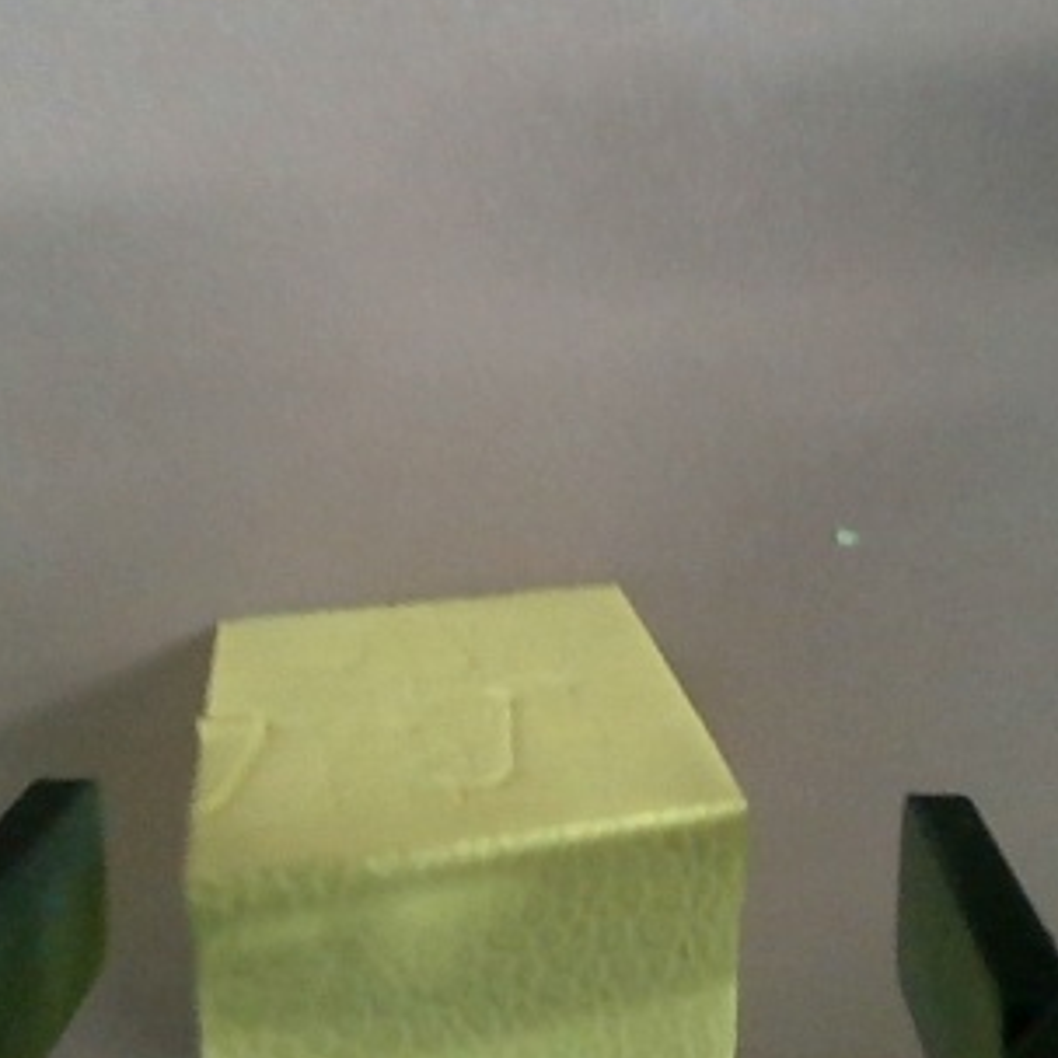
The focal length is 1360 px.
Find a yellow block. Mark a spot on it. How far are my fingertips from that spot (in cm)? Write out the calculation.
Where the fingertips would meet: at (505, 861), depth ≈ 16.4 cm
Yellow block: at (466, 874), depth ≈ 13.9 cm
Ahead = object depth − fingertip depth = 13.9 − 16.4 = -2.5 cm
Right of the fingertips ≈ -0.2 cm
Down from the fingertips ≈ -0.8 cm
Straight-line distance = √(ahead² + right² + down²) = √((-2.5)² + (-0.2)² + (-0.8)²) = 2.6 cm
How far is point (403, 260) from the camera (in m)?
0.187
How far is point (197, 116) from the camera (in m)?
0.177
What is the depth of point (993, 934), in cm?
12.0
